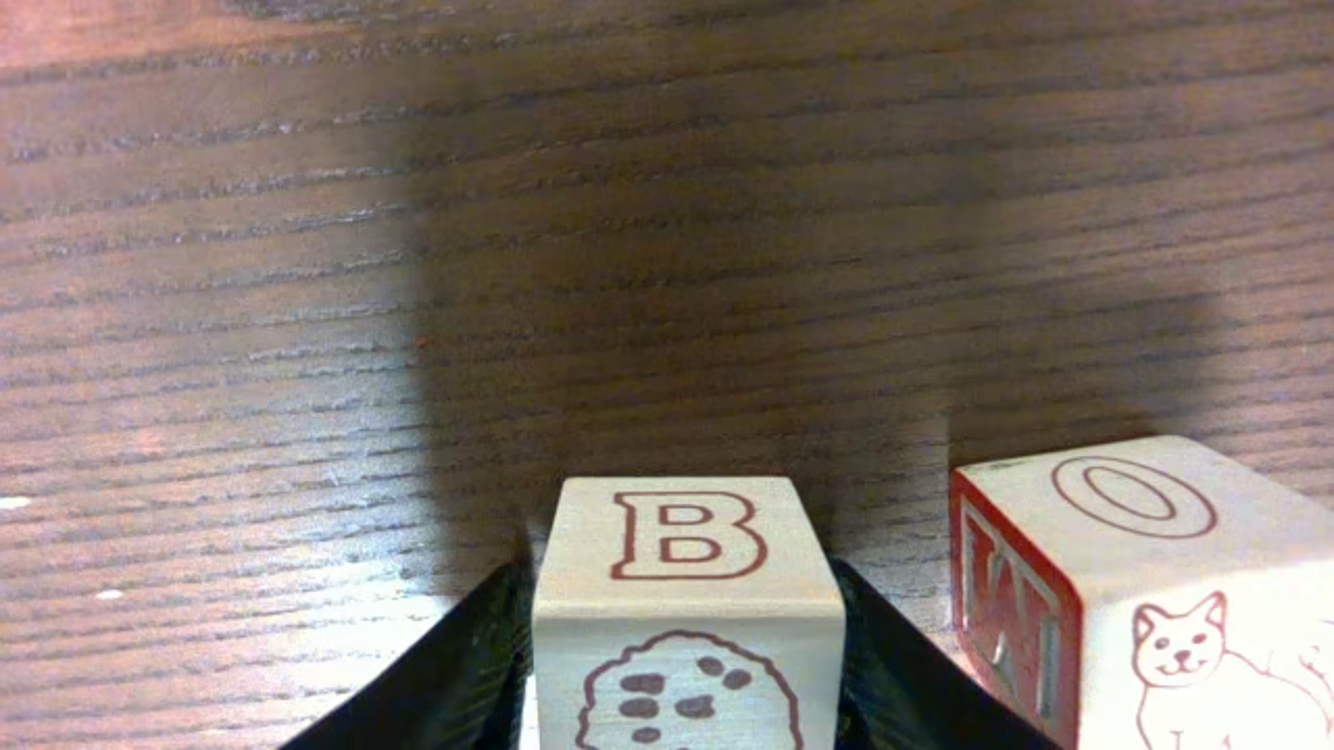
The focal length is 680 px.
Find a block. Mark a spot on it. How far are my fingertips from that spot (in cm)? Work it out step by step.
Where the fingertips would meet: pixel (659, 620), depth: about 9.5 cm
Block: pixel (688, 603), depth: about 7.0 cm
Ahead = object depth - fingertip depth = 7.0 - 9.5 = -2.5 cm
Right of the fingertips: about 0.3 cm
Down from the fingertips: about -1.1 cm
Distance = sqrt(ahead^2 + right^2 + down^2) = sqrt((-2.5)^2 + 0.3^2 + (-1.1)^2) = 2.7 cm
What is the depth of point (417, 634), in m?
0.098
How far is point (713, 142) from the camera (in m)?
0.081
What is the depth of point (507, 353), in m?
0.087
